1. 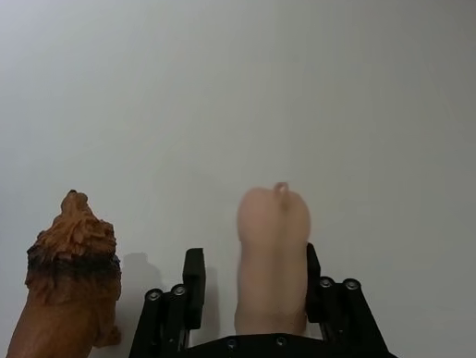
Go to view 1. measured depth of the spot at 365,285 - 18.4 cm.
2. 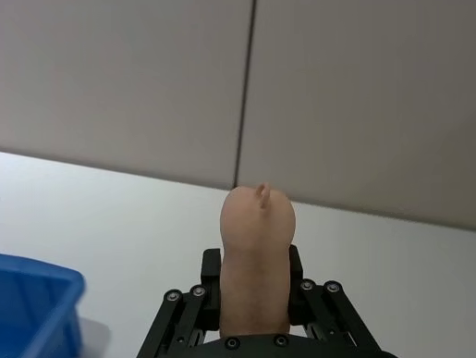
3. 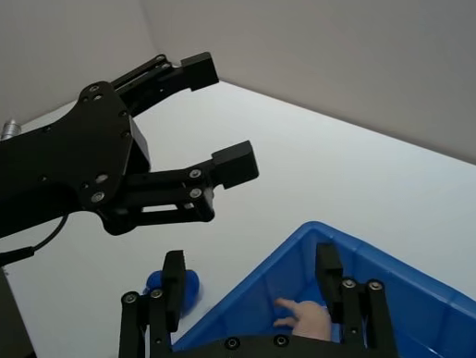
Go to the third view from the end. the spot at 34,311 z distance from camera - 12.9 cm.
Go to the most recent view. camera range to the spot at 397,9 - 41.9 cm.
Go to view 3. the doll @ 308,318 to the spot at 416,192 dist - 21.9 cm.
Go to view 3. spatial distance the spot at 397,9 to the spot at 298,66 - 19.2 cm.
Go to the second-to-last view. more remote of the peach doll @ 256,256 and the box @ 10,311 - The box.
